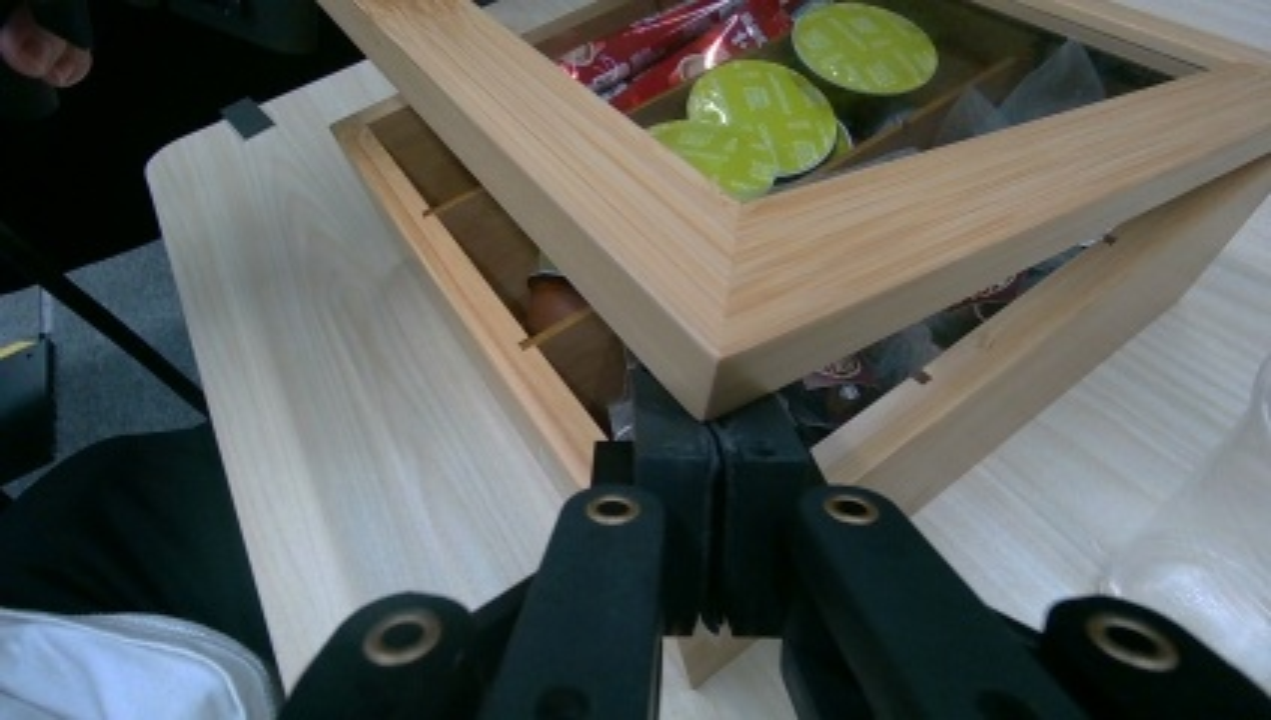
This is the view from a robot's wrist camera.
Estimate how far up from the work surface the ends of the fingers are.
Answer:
About 4.4 inches
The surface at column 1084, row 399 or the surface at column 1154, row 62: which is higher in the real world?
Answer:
The surface at column 1154, row 62
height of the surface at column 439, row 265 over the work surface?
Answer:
About 2.9 inches
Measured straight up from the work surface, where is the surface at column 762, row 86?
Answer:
About 2.9 inches
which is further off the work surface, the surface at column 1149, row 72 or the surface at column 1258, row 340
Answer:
The surface at column 1149, row 72
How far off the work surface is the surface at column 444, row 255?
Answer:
About 2.9 inches
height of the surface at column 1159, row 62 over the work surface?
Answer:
About 3.2 inches
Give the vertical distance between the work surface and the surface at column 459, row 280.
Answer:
About 2.9 inches
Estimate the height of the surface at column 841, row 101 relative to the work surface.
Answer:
About 2.6 inches
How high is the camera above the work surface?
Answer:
About 8.1 inches
